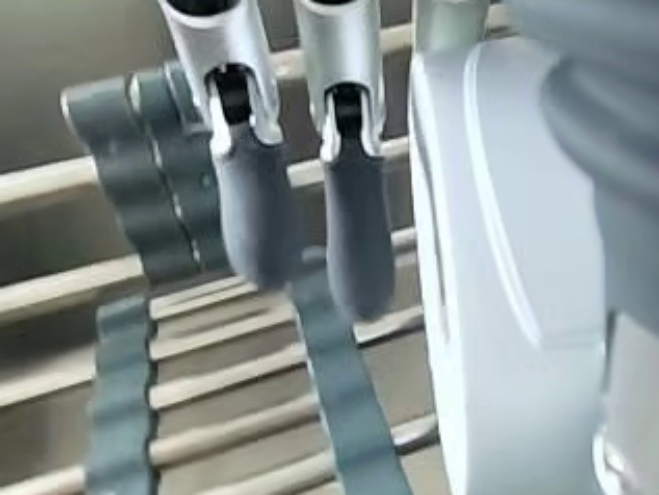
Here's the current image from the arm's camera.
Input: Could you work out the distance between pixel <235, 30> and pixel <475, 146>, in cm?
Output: The distance is about 6.0 cm.
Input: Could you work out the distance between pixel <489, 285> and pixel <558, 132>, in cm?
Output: The distance is about 2.9 cm.
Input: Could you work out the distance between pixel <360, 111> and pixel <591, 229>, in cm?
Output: The distance is about 7.5 cm.
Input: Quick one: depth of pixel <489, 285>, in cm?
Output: That's 8.2 cm.
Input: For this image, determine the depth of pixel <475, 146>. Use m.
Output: Approximately 0.088 m.
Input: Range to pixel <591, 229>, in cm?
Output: Depth: 7.9 cm.
